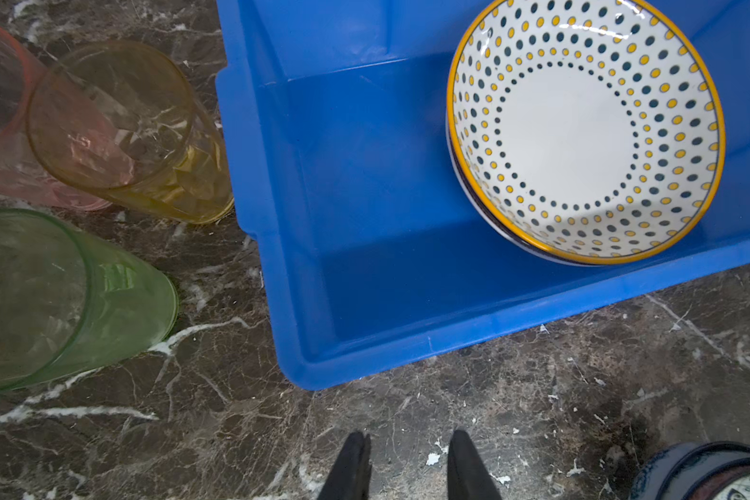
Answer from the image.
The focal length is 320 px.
lateral move to align with the blue-white bowl at column 646, row 494 - Right: 15.5 cm
end effector to the blue-white bowl at column 646, row 494 axial - 6.0 cm
the blue-white bowl at column 646, row 494 vert. offset from the gripper's centerline, wrist cam - Down: 12.3 cm
